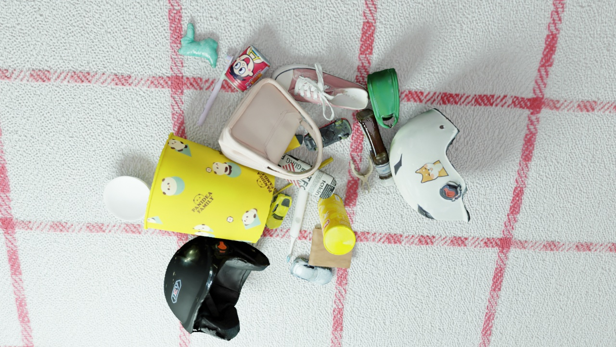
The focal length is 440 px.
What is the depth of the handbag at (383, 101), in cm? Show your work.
Edge pixels: (380, 70), (390, 128)
Real span ≈ 13.4 cm
Span in the image = √((390 − 380)² + (128 − 70)²) = 59 px
Depth = focal length × real span / span in the image = 440 × 13.4 / 59 = 99.9 cm
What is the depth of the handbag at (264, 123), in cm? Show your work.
Edge pixels: (235, 108), (319, 165)
Real span ≈ 23.0 cm
Span in the image = √((319 − 235)² + (165 − 108)²) = 102 px
Depth = focal length × real span / span in the image = 440 × 23.0 / 102 = 99.2 cm
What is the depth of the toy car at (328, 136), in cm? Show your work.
Edge pixels: (305, 146), (350, 124)
Real span ≈ 12.2 cm
Span in the image = √((350 − 305)² + (146 − 124)²) = 50 px
Depth = focal length × real span / span in the image = 440 × 12.2 / 50 = 107.4 cm
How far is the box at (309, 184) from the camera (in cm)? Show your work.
Edge pixels: (279, 163), (333, 191)
Real span ≈ 15.3 cm
Span in the image = √((333 − 279)² + (191 − 163)²) = 61 px
Depth = focal length × real span / span in the image = 440 × 15.3 / 61 = 110.4 cm
